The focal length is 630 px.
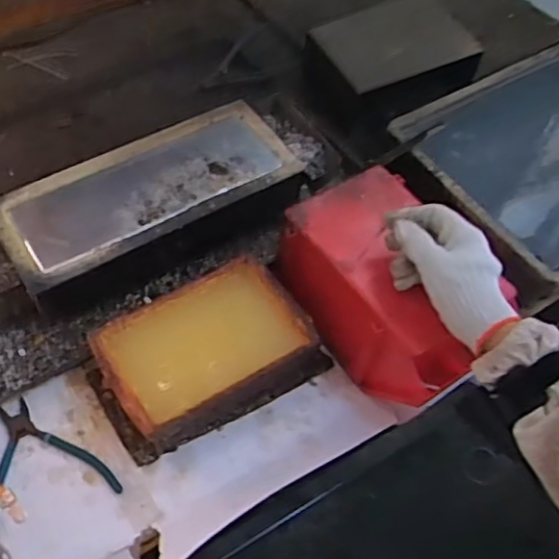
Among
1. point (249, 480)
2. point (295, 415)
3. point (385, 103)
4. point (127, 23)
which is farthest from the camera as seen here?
point (127, 23)

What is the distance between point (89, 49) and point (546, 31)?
77.7 centimetres

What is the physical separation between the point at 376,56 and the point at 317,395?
48.7 cm

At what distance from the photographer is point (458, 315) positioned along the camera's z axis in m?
0.55

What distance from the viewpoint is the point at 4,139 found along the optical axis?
2.725 ft

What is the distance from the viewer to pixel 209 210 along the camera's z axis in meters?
0.69

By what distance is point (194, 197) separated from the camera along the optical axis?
703 millimetres

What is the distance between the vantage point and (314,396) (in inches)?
26.34

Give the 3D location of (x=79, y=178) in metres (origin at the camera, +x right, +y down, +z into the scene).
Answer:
(-0.222, -0.111, 0.691)

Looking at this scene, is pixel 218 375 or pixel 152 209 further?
pixel 152 209

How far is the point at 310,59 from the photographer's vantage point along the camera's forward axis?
0.96 m

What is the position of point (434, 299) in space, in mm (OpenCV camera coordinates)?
(133, 18, 559)

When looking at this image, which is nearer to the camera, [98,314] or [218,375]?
[218,375]

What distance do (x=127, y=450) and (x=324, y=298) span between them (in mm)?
255

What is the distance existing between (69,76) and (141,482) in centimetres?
64.5

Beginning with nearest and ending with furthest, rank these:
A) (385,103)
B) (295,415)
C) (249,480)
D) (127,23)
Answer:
(249,480), (295,415), (385,103), (127,23)

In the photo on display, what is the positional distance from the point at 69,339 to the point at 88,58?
0.52m

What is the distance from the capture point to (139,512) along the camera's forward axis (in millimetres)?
578

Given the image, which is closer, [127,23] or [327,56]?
[327,56]

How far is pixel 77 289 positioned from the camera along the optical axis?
27.32 inches

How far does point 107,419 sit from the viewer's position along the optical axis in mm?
627

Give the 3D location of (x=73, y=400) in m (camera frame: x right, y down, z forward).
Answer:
(-0.215, 0.127, 0.637)

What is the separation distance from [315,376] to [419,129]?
0.34 meters
